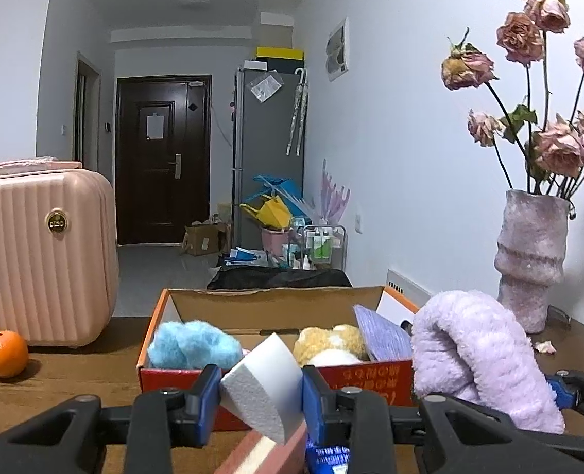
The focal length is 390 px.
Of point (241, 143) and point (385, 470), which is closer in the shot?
point (385, 470)

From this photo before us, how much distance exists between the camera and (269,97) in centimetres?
292.5

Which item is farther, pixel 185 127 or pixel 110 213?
pixel 185 127

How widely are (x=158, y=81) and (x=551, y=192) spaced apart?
4.645 meters

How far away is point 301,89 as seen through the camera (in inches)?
115.63

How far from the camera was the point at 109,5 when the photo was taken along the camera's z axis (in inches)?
122.43

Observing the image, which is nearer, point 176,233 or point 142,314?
point 142,314

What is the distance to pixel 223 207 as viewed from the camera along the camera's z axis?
4.683m

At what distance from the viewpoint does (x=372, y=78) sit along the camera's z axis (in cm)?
174.1

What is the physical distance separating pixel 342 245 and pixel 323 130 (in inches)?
35.45

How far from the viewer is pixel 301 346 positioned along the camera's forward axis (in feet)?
1.334

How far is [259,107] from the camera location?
292.6 centimetres

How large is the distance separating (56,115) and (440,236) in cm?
281.6

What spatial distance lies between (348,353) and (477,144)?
911 mm

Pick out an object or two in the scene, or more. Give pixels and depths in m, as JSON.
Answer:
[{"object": "blue fluffy ball", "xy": [193, 344], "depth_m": 0.294}, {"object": "purple cloth", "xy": [382, 334], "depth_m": 0.416}, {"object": "brown table", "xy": [68, 378], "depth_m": 0.374}, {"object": "white foam sponge", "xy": [263, 389], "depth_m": 0.123}, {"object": "orange cardboard box", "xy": [263, 298], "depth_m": 0.536}, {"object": "yellow plush toy", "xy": [327, 344], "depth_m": 0.399}]

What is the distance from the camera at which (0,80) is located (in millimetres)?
1994

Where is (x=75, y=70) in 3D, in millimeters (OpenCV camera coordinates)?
(-1872, -1552, 2815)

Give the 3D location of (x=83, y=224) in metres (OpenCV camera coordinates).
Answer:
(-0.247, -0.020, 0.411)
